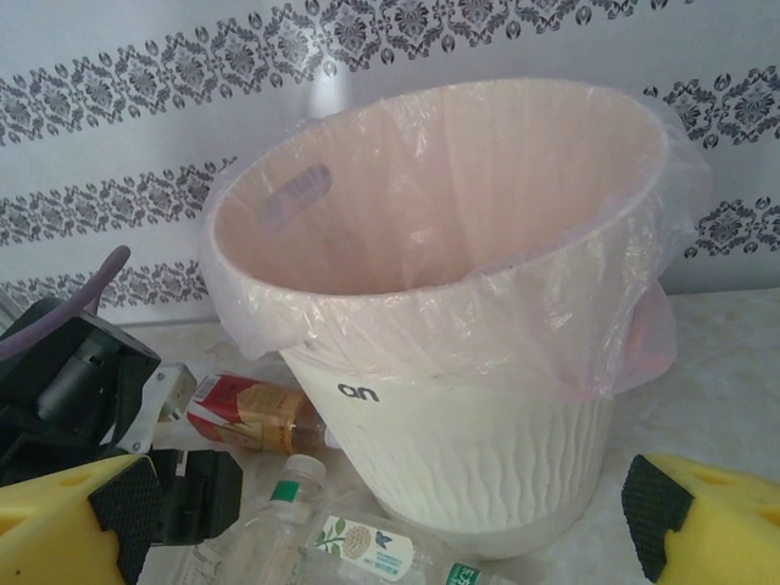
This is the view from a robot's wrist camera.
> Does the hand's line of travel pass the bin seen at (x=469, y=445) at a distance of 5 centimeters or less?
No
> How far must I translate sideways so my jaws align with the pinkish liner seen at (x=488, y=207)?
8.3 centimeters right
> fingertips to the bin seen at (x=469, y=445), forward component along the approach axis only?
Approx. 13.0 centimeters
> Is the gripper going to be short of the pinkish liner seen at (x=488, y=207) even after moving 19 centimeters in the direction it points?
Yes
